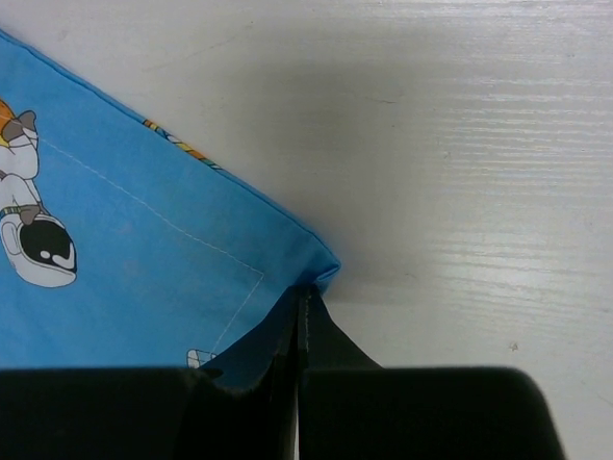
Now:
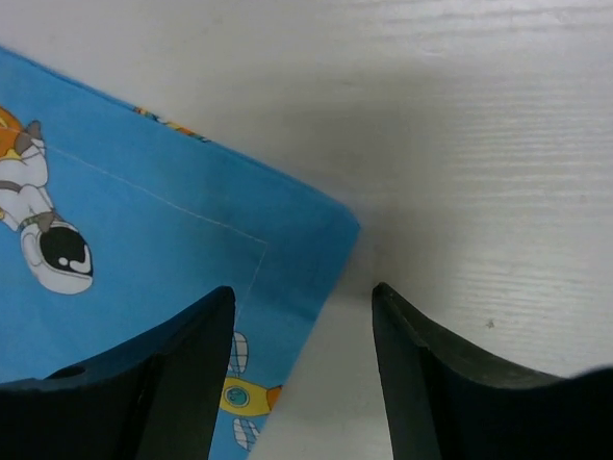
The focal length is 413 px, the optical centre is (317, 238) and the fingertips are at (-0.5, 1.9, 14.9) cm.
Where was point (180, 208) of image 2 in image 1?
[177, 228]
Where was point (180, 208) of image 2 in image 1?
[177, 228]
